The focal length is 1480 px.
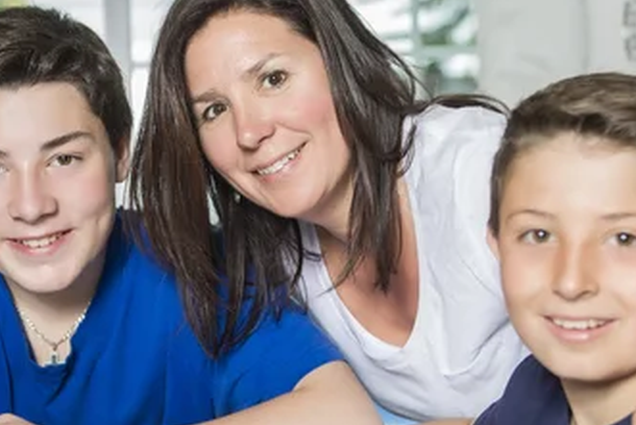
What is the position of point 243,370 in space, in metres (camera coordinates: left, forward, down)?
(0.08, 1.60, 0.17)

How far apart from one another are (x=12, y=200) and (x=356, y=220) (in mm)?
400

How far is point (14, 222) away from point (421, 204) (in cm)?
47

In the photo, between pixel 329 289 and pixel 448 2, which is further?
pixel 448 2

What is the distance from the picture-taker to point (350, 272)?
1.72 meters

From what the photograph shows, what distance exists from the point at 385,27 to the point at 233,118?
2350 mm

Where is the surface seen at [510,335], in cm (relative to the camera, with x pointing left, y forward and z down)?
(-21, 164, 14)

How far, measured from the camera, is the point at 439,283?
5.44 ft

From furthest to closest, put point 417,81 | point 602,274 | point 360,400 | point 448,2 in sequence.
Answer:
point 448,2 > point 417,81 > point 360,400 > point 602,274

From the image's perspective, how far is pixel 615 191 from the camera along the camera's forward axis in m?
1.11

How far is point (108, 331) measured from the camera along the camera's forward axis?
1664mm

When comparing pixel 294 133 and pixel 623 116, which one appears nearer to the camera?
pixel 623 116

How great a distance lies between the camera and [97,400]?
5.39 ft

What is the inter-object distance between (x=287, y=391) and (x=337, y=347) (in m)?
0.19

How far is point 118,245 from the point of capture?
1.75m

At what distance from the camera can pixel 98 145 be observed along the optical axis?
1615 millimetres

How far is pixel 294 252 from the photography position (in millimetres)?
1787

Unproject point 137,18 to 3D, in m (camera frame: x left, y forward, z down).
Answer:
(0.43, 3.54, -0.46)

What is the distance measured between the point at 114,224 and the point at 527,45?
1.38 m

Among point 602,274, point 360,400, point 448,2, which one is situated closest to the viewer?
point 602,274

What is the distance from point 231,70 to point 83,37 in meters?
0.17

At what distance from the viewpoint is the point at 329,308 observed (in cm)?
172
